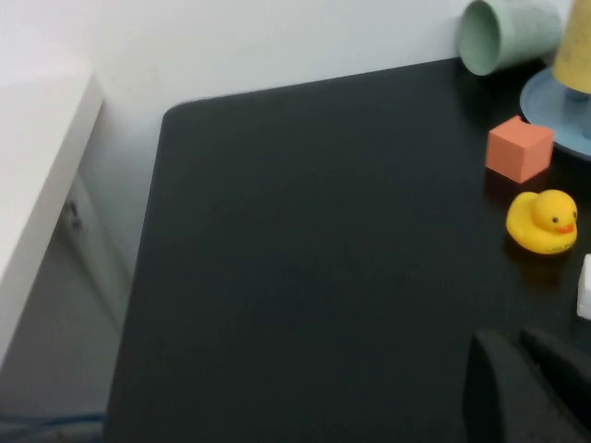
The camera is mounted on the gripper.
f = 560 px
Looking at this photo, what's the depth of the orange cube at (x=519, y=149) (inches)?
19.0 in
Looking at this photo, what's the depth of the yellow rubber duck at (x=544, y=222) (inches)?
16.4 in
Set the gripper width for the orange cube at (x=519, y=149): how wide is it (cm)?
6.2 cm
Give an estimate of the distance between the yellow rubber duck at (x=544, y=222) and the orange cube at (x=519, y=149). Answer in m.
0.091 m
